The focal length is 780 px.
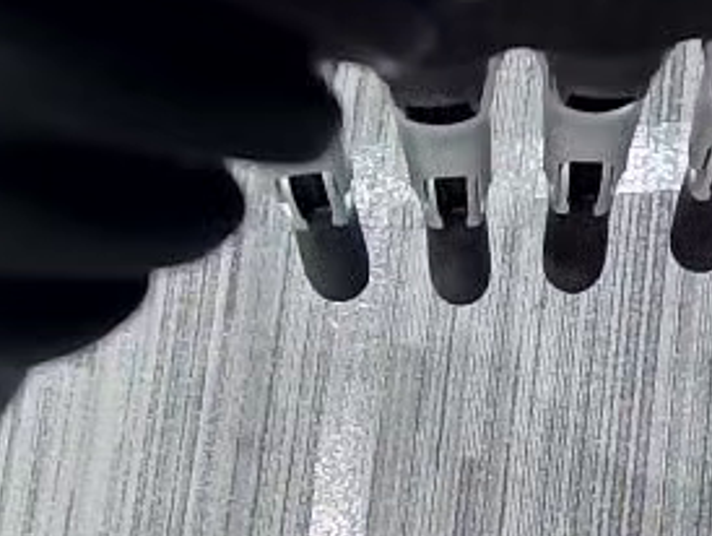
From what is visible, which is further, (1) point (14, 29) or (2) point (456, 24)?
(2) point (456, 24)

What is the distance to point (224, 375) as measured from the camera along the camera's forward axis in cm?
70.4

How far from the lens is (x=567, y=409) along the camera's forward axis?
0.582 meters

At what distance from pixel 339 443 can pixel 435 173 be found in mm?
520

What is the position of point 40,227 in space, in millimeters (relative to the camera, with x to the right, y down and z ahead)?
(-26, -3, 70)

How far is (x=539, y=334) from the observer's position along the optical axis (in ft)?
1.992

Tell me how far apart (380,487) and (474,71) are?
0.555 metres

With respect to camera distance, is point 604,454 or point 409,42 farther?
point 604,454

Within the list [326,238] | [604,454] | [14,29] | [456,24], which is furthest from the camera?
[604,454]

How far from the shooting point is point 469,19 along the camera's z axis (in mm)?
85

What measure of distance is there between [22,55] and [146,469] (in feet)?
2.285

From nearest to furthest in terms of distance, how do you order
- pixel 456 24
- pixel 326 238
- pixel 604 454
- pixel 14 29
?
pixel 14 29
pixel 456 24
pixel 326 238
pixel 604 454

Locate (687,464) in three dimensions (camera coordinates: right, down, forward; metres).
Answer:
(0.242, 0.141, 0.540)

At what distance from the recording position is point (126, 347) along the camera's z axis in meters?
0.752

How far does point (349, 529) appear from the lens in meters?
0.627

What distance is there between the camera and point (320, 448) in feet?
2.144

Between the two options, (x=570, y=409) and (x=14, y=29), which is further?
(x=570, y=409)

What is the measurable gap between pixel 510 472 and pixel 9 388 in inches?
21.57

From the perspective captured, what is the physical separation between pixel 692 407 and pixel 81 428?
54.4 centimetres

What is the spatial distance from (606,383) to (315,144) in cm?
54.3

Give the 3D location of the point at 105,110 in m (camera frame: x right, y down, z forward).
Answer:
(-0.020, -0.012, 0.068)

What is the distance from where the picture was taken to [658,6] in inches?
3.17

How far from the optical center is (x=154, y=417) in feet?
2.361
